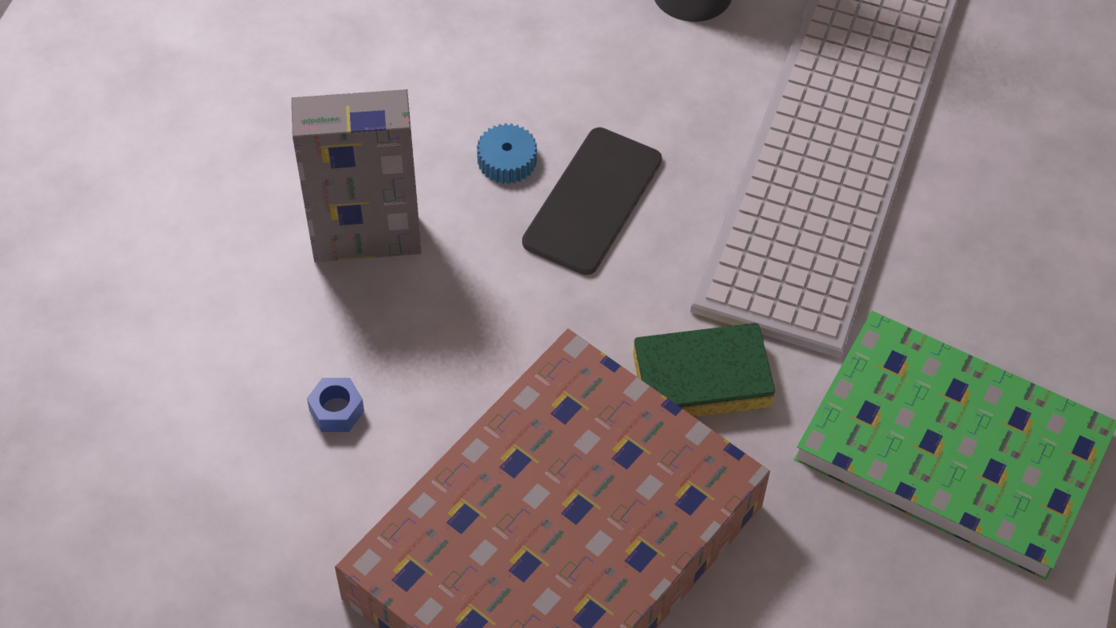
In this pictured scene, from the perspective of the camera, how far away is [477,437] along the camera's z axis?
4.737ft

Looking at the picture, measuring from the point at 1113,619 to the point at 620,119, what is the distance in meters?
1.06

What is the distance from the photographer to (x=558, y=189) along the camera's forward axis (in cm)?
163.4

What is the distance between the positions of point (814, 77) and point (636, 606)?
22.01 inches

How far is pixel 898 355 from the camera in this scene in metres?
1.53

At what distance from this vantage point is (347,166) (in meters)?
1.49

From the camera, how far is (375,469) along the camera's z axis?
1.50 metres

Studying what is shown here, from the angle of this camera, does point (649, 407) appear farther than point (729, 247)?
No

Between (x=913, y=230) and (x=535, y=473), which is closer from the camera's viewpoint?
(x=535, y=473)

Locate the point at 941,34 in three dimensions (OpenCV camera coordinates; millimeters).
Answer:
(349, -255, 1726)

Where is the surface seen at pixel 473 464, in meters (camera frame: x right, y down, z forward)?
(-0.064, 0.114, 1.431)

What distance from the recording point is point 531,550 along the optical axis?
139.4 cm

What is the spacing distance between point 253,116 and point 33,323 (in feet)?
0.90

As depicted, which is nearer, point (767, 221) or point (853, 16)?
point (767, 221)

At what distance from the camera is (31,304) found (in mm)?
1575

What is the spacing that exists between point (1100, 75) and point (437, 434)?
0.70 m

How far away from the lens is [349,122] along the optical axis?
4.798 feet

